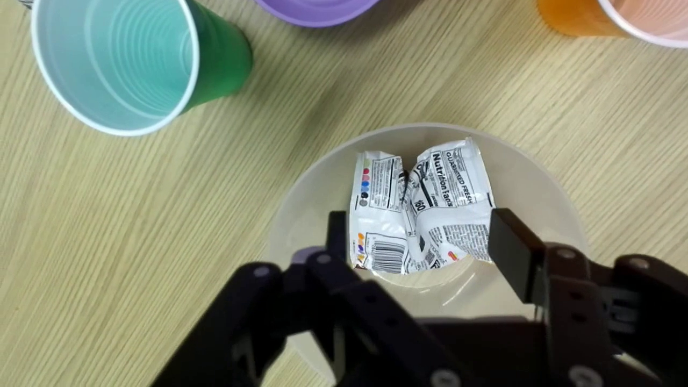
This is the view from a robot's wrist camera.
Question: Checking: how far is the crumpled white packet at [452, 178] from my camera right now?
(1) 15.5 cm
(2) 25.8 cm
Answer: (2) 25.8 cm

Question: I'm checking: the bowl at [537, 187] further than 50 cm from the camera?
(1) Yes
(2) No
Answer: (2) No

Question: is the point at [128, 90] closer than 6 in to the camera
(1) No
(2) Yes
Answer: (1) No

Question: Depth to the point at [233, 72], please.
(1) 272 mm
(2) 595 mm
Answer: (1) 272 mm

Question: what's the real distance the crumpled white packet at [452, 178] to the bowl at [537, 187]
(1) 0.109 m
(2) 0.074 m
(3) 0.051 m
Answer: (3) 0.051 m

